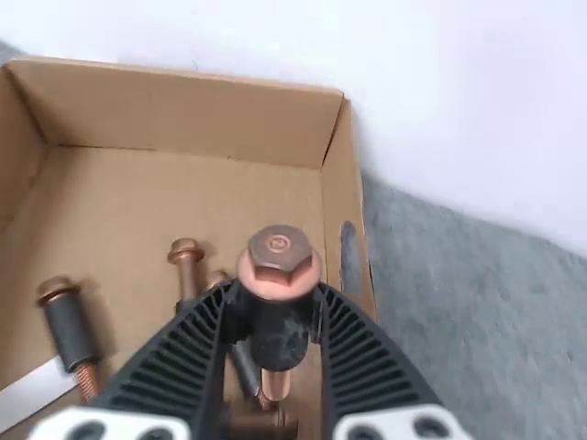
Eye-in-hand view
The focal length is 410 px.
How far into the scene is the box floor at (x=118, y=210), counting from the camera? It's about 26.1 cm away.
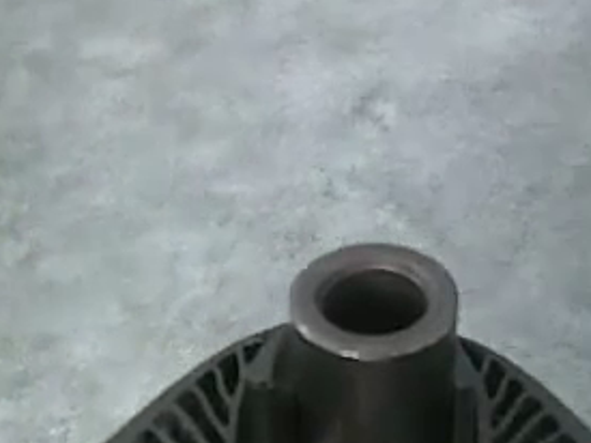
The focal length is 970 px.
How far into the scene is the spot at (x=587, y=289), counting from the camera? It's about 24.9 cm away.
